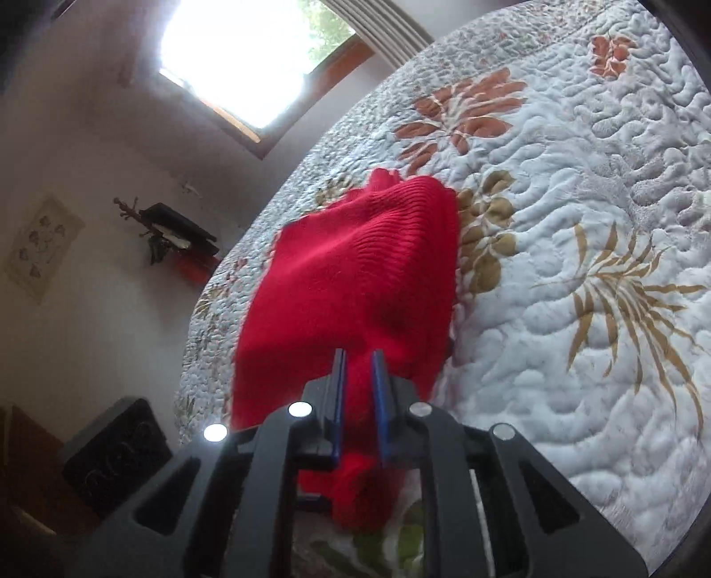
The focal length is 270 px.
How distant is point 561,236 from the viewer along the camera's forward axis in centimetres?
11.1

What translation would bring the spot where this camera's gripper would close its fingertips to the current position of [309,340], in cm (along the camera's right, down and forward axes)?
(-3.3, -0.4, 4.7)

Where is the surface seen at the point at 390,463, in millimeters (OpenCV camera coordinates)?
(9, 49, 67)

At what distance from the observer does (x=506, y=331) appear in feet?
0.366

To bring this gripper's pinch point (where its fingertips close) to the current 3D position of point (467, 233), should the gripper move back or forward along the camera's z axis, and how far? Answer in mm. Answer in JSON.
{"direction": "forward", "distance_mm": 37}

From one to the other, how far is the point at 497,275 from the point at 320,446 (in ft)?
0.396

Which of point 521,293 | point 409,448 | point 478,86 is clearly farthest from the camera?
point 478,86

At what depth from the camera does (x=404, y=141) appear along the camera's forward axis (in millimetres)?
258

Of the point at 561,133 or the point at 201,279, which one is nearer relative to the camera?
the point at 561,133

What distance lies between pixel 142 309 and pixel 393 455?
2.625 metres

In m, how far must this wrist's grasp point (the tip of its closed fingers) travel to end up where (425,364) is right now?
0.034

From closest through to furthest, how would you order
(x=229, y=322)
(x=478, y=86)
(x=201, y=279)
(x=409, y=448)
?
(x=409, y=448)
(x=478, y=86)
(x=229, y=322)
(x=201, y=279)

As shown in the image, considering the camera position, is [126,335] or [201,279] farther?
[201,279]

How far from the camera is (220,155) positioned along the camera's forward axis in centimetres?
214.4

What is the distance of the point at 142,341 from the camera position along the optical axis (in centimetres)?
178.9

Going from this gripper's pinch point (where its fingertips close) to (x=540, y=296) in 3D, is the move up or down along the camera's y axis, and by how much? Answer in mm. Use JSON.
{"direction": "up", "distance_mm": 34}

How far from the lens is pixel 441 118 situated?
0.738 ft

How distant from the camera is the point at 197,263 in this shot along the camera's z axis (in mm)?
2177

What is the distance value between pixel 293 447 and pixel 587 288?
0.436 ft

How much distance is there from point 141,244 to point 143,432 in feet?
8.721

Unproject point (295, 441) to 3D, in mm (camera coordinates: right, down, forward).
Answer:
(-18, 43, 68)

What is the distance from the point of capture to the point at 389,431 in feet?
0.240

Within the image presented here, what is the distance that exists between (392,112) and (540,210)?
25.1 cm

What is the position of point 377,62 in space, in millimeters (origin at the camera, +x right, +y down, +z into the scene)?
(134, -1550, 1349)

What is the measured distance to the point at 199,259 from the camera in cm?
217.8

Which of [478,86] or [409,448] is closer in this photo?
[409,448]

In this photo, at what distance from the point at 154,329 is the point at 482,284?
258.7 centimetres
